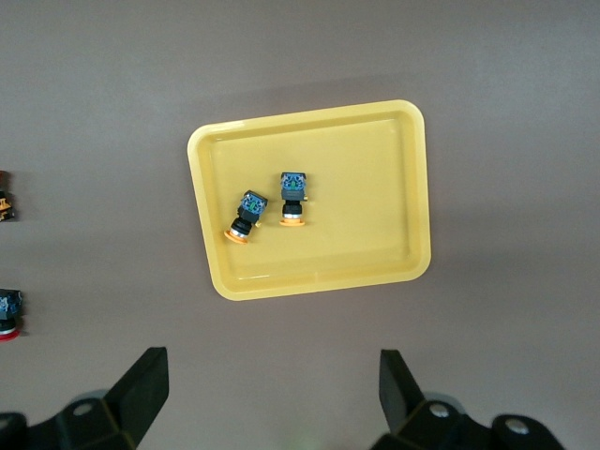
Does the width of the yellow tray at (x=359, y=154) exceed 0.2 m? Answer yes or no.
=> Yes
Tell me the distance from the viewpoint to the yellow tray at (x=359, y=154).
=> Approx. 538 mm
